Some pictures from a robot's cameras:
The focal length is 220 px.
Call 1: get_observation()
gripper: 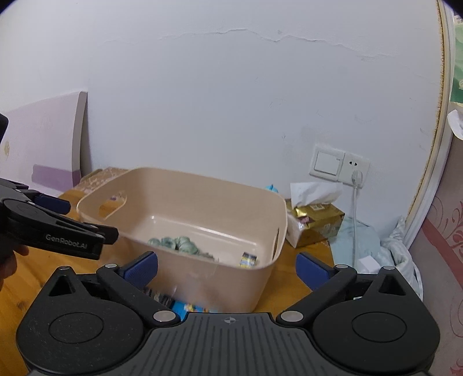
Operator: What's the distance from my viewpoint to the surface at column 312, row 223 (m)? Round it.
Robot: Its depth is about 0.40 metres.
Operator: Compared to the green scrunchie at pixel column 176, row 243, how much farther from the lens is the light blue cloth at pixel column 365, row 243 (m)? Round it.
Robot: 0.14 metres farther.
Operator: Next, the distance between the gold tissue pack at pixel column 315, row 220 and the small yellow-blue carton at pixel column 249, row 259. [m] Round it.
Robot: Close to 0.16 metres.
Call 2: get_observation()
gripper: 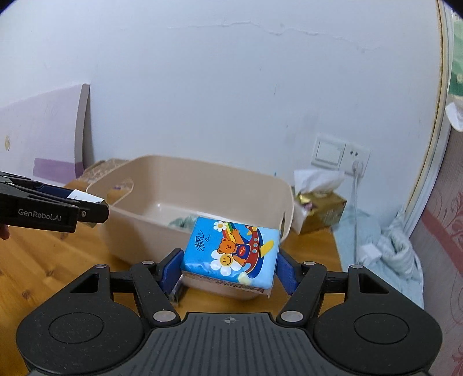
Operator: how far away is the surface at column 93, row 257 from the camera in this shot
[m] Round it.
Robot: About 0.31 metres from the camera.
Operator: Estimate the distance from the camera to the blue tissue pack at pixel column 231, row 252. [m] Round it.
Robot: It's roughly 0.13 metres from the lens.
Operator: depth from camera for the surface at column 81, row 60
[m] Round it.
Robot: Looks like 0.53 metres.
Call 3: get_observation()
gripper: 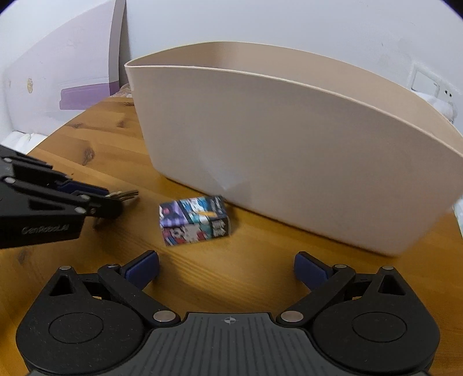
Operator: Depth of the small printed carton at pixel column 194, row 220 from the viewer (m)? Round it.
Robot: It's about 0.15 metres away.
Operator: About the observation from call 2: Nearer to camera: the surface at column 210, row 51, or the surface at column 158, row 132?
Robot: The surface at column 210, row 51 is closer.
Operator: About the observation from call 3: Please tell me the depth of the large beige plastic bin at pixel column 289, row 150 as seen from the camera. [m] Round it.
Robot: 0.12 metres or so.
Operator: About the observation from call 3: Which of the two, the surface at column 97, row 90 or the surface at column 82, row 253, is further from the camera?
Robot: The more distant is the surface at column 97, row 90.
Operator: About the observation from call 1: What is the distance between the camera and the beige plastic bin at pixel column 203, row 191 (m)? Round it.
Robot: I'd say 0.40 metres.
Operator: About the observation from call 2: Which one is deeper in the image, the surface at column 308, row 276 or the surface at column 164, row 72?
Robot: Probably the surface at column 164, row 72.
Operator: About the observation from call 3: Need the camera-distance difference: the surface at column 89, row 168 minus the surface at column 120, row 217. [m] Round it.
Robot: Roughly 0.05 metres farther from the camera.
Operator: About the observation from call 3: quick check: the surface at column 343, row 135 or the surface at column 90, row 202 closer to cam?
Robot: The surface at column 343, row 135 is in front.
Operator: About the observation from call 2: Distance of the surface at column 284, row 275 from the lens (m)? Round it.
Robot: The depth is 0.11 metres.
